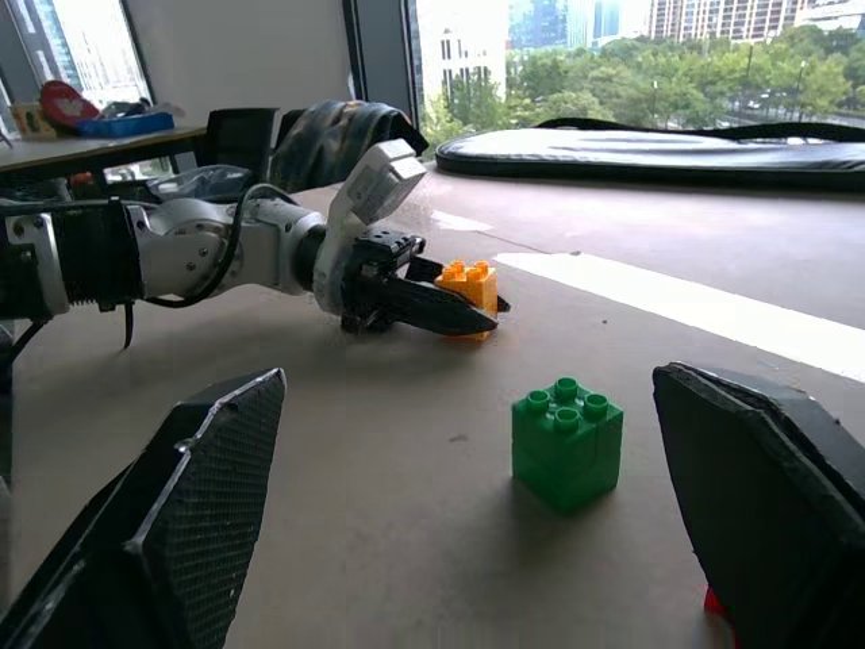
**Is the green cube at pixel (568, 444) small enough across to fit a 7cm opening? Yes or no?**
Yes.

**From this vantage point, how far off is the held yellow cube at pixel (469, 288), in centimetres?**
Around 33.1cm.

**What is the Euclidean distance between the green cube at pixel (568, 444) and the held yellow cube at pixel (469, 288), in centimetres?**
Around 15.4cm.

